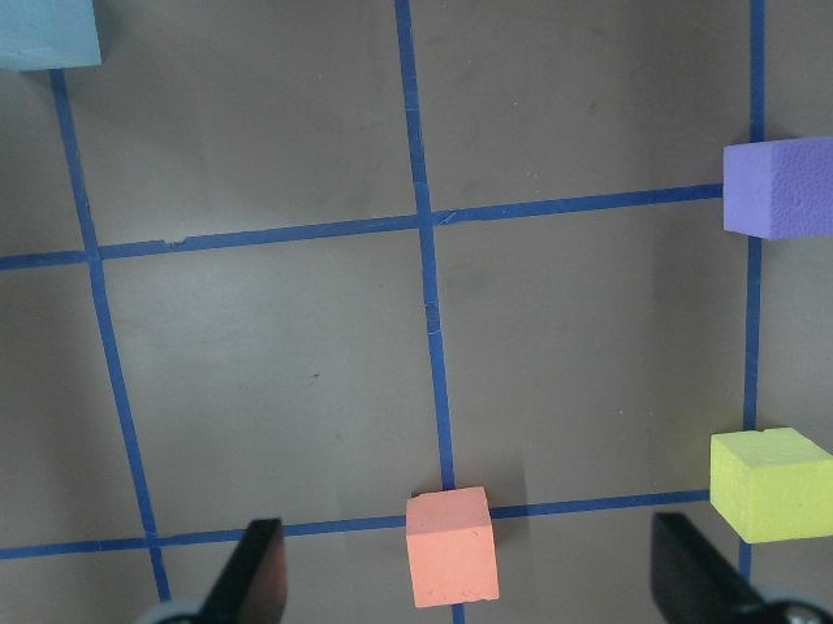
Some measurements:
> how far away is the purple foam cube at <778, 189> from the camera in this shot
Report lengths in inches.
14.4 inches
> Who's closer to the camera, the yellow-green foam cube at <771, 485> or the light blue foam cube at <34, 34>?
the light blue foam cube
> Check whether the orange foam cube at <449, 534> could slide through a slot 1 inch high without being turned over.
no
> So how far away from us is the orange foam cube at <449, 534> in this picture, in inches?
16.5 inches
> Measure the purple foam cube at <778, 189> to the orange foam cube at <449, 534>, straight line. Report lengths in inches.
12.1 inches
